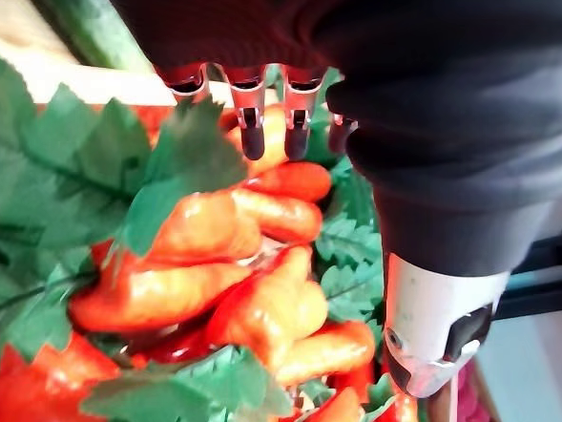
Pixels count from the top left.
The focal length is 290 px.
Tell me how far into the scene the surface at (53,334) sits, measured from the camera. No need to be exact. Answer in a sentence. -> I'd estimate 108 millimeters.
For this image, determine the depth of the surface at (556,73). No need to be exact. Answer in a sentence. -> It's 43 millimeters away.
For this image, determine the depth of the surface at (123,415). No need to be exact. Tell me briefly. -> 80 millimeters or so.
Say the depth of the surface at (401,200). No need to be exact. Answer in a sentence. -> The depth is 64 millimeters.
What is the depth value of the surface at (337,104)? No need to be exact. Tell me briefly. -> Close to 64 millimeters.
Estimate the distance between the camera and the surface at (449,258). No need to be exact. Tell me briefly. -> About 65 millimeters.
